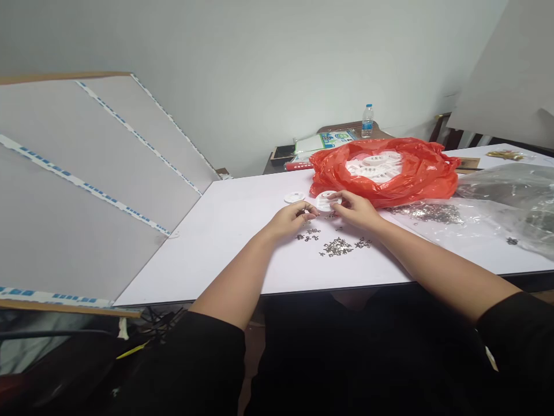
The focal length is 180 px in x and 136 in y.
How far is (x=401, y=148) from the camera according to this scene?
56.5 cm

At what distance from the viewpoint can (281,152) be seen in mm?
1270

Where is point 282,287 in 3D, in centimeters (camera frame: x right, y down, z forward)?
(1.3, 19.9, 34.5)

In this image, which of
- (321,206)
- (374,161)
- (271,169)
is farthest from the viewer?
(271,169)

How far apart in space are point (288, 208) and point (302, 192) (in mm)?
230

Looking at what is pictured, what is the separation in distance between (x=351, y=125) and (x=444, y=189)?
1188mm

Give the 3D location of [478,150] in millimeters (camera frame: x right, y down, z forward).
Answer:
(762, -294, 569)

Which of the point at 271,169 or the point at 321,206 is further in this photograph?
the point at 271,169

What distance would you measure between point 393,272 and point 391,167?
14.39 inches

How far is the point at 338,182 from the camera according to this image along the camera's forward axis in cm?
42.6

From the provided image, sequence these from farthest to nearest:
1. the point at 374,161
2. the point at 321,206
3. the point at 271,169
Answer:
the point at 271,169
the point at 374,161
the point at 321,206

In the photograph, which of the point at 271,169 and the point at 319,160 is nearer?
the point at 319,160

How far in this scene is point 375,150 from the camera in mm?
550

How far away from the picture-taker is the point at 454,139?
44.88 inches

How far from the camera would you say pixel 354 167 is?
0.537 m

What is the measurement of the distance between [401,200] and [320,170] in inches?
9.57

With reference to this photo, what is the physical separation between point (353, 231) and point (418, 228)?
0.144 m

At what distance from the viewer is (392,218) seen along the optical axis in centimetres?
40.2

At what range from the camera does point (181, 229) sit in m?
0.603

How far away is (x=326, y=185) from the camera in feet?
1.635

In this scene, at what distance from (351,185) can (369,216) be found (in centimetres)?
10.7

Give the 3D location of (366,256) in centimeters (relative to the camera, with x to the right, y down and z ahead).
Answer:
(18.1, 13.0, 34.2)
